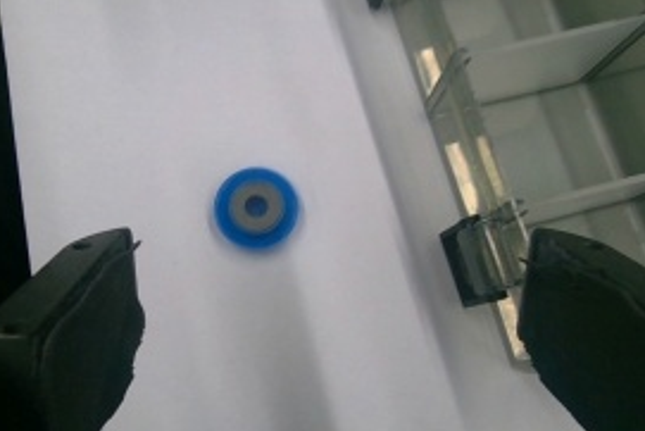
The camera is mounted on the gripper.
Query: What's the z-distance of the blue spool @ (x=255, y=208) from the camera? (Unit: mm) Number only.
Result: 179
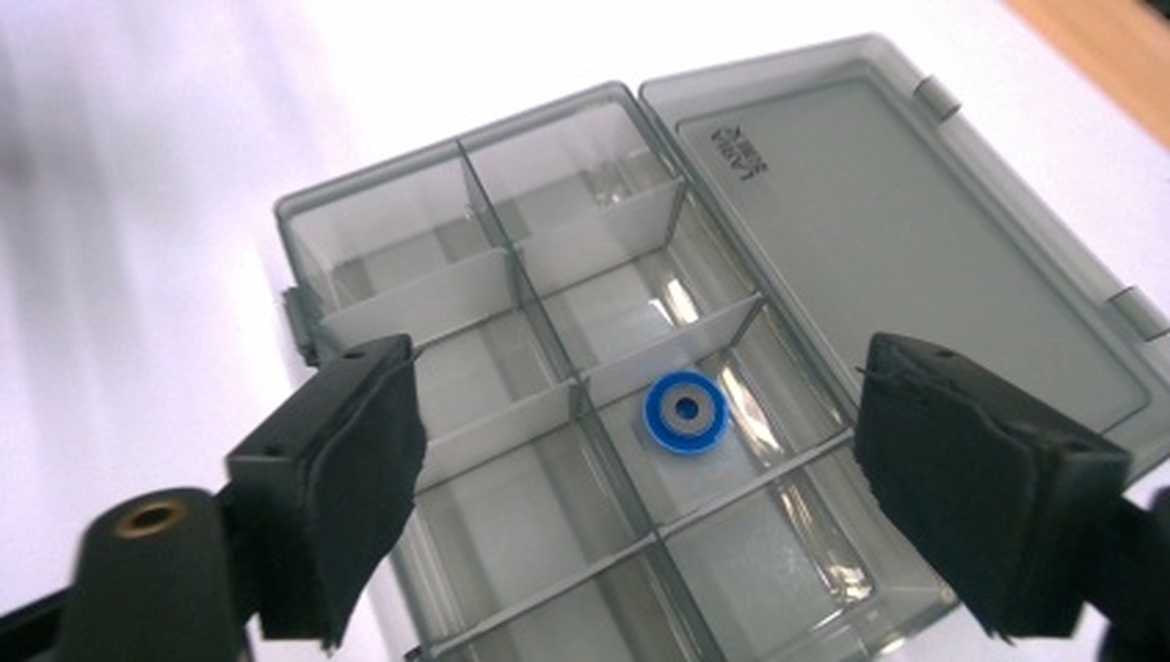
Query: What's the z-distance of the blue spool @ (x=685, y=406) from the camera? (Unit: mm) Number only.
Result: 209
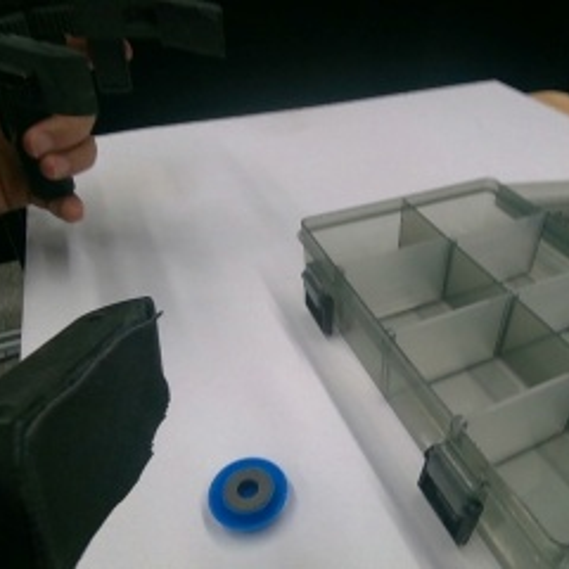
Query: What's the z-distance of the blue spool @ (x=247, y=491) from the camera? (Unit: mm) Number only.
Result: 193
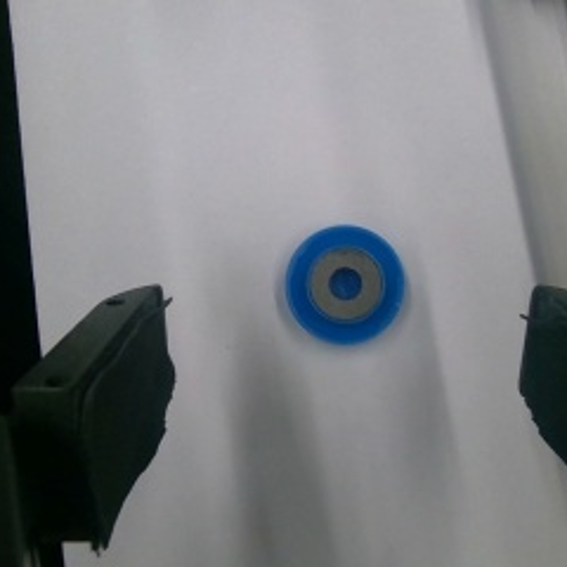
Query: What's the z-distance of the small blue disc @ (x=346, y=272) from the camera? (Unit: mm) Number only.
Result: 128
